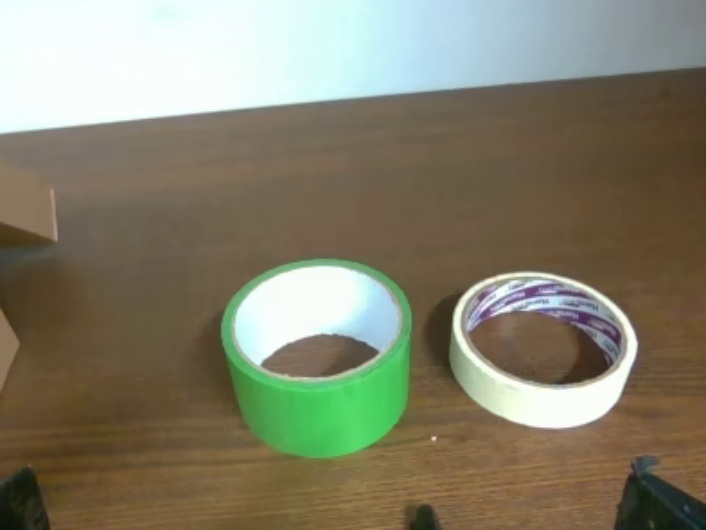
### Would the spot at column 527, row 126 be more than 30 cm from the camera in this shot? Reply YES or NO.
YES

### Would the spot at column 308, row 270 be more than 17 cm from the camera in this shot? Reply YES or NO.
YES

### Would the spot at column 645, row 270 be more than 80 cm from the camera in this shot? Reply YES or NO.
NO

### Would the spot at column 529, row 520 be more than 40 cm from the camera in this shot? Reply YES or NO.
NO

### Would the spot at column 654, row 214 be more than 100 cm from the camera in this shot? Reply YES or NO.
NO

